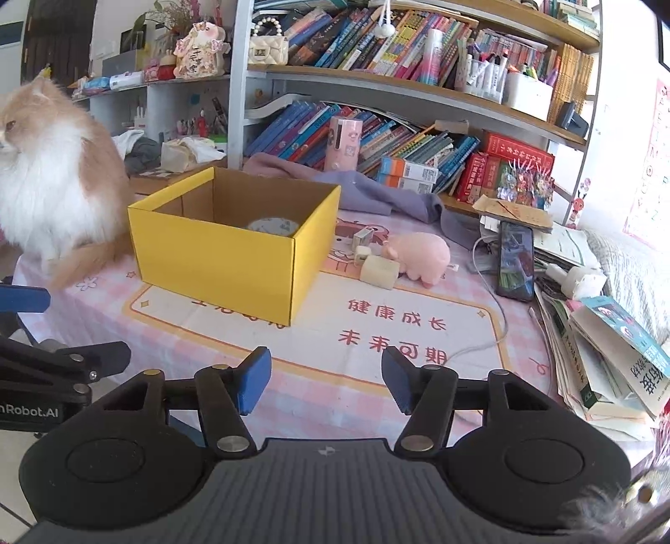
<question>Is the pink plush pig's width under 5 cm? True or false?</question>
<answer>false</answer>
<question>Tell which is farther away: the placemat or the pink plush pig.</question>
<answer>The pink plush pig is further.</answer>
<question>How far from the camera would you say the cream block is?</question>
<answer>It's about 46.2 cm away.</answer>
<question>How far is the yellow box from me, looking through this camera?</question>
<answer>The yellow box sits about 34.5 cm away.</answer>
